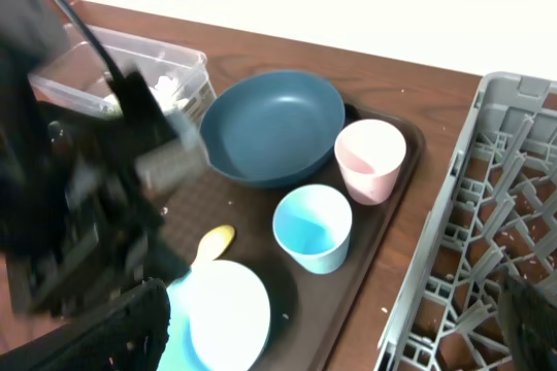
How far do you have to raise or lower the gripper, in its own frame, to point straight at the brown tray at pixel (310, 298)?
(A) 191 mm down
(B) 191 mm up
A
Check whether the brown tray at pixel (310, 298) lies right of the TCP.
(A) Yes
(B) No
B
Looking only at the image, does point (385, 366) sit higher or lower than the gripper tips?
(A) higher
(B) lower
B
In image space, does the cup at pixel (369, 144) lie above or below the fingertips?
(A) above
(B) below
A
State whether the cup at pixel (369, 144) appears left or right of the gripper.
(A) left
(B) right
B
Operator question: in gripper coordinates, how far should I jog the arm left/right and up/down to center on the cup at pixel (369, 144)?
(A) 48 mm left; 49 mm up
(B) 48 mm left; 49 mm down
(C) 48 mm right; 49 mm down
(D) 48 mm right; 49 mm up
C
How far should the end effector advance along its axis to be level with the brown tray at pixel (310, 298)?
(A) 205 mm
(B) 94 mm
A
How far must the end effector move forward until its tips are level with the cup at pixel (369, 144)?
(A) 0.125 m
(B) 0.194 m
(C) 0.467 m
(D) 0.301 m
D
